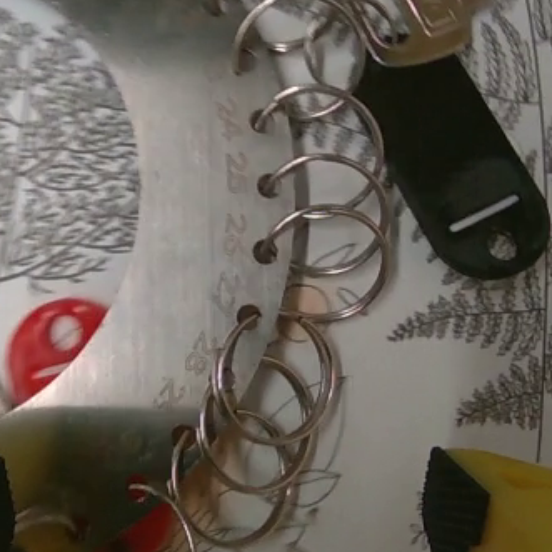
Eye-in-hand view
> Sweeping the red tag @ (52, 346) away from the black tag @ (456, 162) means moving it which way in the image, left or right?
Left.
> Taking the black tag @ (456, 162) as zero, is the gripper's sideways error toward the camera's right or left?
Left.
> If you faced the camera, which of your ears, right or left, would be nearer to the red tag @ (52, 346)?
Right.
